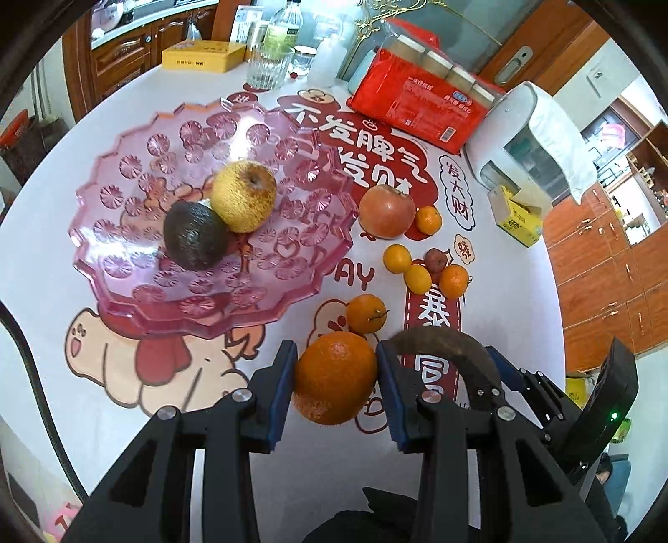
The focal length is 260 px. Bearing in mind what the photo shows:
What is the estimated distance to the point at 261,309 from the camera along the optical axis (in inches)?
6.64

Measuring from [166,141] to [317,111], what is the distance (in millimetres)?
284

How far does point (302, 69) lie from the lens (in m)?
0.429

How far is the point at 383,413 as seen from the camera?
23.9cm

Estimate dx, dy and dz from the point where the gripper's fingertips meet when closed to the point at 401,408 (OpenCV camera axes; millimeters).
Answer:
(22, 6, -57)

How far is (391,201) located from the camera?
28.0 centimetres

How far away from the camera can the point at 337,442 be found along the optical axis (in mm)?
213

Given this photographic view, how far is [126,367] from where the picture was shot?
0.552 ft

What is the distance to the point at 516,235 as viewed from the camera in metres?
0.469

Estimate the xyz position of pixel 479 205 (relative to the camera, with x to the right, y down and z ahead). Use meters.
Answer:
(0.314, -0.167, 0.466)

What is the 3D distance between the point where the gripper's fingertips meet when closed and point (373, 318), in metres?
0.118

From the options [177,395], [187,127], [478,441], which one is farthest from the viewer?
[187,127]

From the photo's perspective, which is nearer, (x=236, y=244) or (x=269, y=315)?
(x=269, y=315)

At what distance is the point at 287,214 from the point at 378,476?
29.3 centimetres

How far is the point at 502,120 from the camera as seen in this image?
389mm

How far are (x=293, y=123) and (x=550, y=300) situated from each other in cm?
66.5

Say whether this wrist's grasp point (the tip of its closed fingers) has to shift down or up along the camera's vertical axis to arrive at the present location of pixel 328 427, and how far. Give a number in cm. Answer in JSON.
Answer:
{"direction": "down", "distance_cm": 10.0}

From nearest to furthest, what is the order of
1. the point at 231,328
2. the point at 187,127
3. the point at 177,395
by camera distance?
the point at 231,328, the point at 177,395, the point at 187,127

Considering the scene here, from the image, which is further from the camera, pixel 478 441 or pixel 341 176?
pixel 341 176

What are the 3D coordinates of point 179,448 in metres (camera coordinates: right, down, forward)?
(-0.045, 0.049, 0.054)

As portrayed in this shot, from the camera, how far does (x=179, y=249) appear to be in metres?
0.183

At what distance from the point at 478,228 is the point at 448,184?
10.5cm

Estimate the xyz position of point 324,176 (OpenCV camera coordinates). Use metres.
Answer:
(-0.008, -0.112, 0.254)

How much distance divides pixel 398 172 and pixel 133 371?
0.455 m

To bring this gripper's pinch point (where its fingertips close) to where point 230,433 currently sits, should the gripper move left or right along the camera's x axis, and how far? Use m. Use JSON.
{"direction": "left", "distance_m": 0.028}

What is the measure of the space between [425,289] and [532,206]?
409 millimetres

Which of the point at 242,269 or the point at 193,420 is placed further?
the point at 242,269
